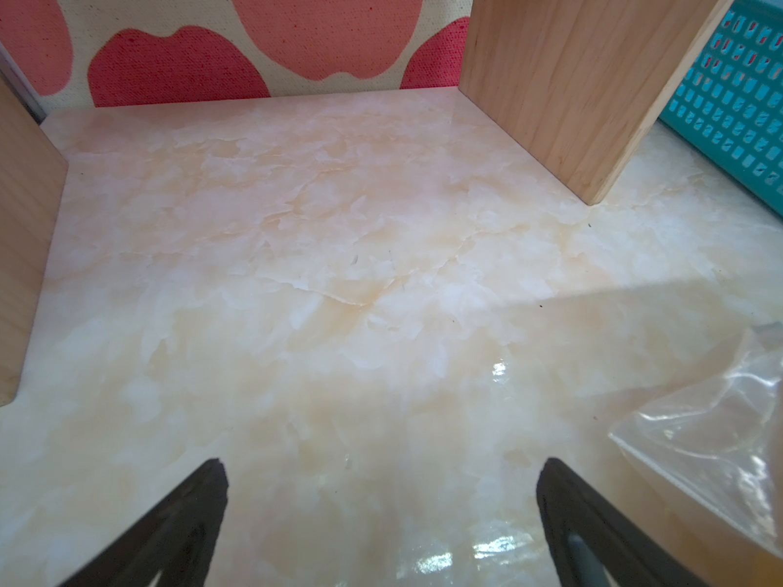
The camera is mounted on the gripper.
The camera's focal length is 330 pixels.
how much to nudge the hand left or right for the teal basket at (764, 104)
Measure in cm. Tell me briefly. My estimate is 27.8 cm to the right.
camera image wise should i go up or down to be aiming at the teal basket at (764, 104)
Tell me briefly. Go up to aim at the teal basket at (764, 104).
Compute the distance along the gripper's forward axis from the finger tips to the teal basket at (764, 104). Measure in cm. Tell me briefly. 20.8 cm more.
